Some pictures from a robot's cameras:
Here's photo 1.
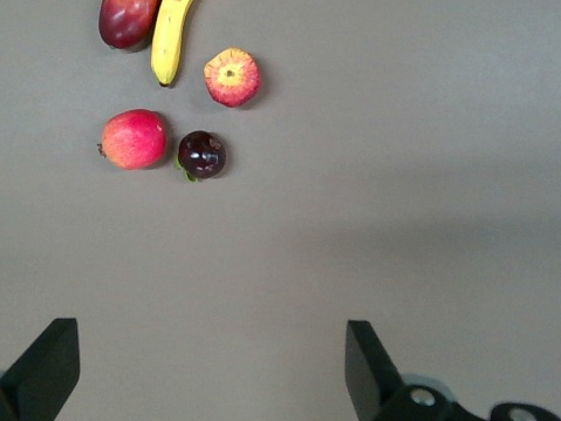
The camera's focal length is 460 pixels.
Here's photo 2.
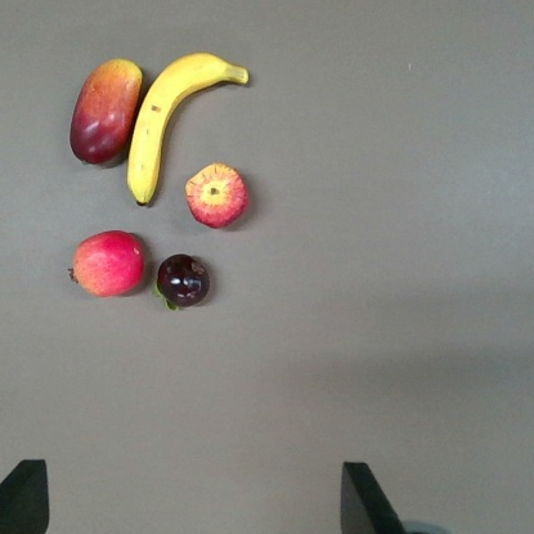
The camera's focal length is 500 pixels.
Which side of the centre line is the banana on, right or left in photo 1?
left
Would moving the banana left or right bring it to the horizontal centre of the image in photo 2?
right
